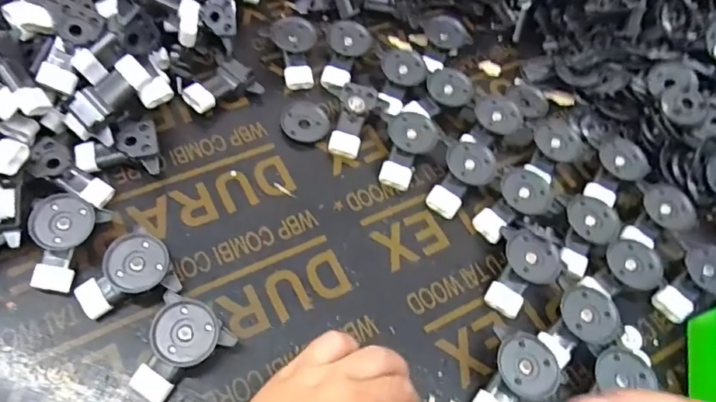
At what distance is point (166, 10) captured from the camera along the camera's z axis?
42.9 cm

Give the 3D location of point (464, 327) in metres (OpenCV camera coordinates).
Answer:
(0.080, 0.098, 0.394)

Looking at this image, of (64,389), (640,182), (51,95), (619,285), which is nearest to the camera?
(64,389)

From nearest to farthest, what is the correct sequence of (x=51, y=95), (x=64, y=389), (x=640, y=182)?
(x=64, y=389) → (x=51, y=95) → (x=640, y=182)

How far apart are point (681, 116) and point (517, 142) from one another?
141 mm

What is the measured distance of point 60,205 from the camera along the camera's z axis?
13.42 inches

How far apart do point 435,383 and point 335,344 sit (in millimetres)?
107

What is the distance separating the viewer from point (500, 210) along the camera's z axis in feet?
1.45

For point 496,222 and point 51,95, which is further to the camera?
point 496,222

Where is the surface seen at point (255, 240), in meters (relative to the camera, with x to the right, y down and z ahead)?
(-0.082, 0.032, 0.391)

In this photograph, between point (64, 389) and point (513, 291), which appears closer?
point (64, 389)

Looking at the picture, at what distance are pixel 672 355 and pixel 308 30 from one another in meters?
0.41

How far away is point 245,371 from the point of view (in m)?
0.34

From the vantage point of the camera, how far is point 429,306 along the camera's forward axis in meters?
0.40

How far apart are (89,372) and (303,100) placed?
0.29 m

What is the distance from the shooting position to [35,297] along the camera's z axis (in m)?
0.33

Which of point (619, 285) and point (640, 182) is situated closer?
point (619, 285)

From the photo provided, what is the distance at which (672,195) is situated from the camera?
1.544 ft

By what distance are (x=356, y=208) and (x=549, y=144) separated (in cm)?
18.8

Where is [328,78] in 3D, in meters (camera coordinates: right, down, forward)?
(-0.030, -0.116, 0.478)

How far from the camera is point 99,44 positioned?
35.5 centimetres

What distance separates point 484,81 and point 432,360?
299 millimetres

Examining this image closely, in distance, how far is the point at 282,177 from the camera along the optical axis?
0.42 m
